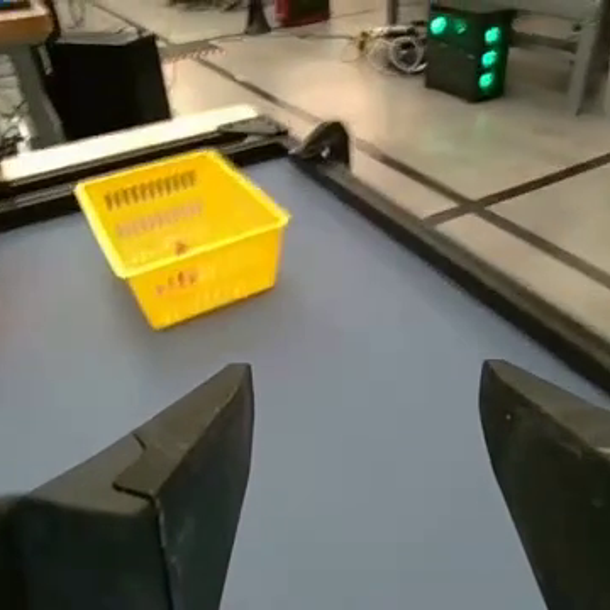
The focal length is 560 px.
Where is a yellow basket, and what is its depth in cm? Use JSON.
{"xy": [185, 222], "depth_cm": 46.5}
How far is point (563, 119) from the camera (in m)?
2.900
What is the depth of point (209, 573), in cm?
8.0
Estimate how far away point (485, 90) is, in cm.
321.7
